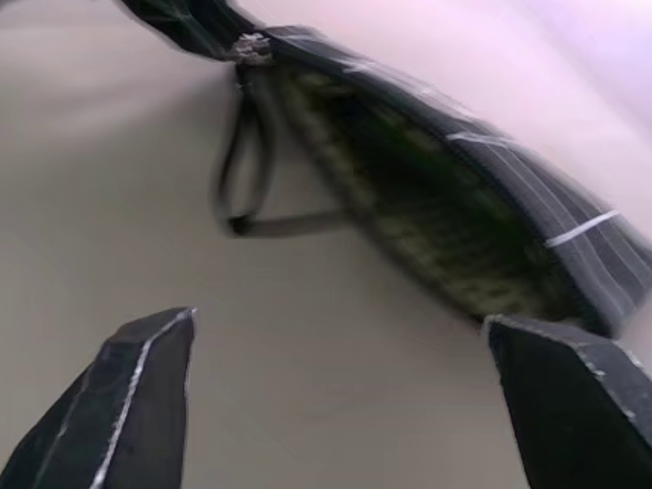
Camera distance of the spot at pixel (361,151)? about 225 mm
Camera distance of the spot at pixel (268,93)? about 244 mm
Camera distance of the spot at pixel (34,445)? about 61 mm
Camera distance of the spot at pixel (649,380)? about 73 mm
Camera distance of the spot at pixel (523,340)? about 92 mm
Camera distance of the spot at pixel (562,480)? about 77 mm
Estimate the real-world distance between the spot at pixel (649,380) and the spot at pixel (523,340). about 21 mm
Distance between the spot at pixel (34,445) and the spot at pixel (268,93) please about 200 mm
